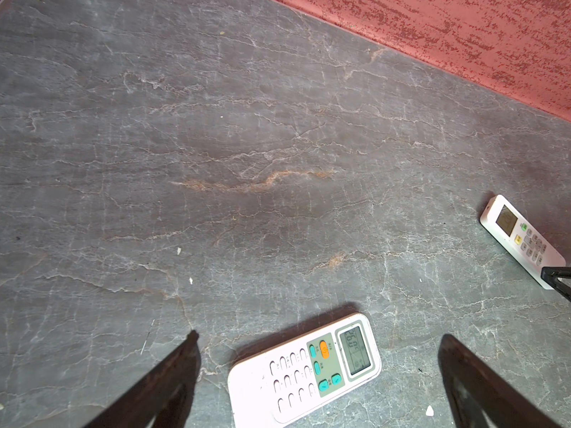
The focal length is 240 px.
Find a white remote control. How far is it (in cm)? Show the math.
Location: (289, 379)
Edges: (231, 406), (376, 345)
Apparent size = sqrt((376 - 231)**2 + (406 - 345)**2) = 157 px
True size ~ 13.5 cm
Distance from the camera = focal length * true size / apparent size = 240 * 13.5 / 157 = 20.6 cm
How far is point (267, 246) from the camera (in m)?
0.253
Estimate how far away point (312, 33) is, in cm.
37.0
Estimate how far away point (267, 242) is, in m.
0.254
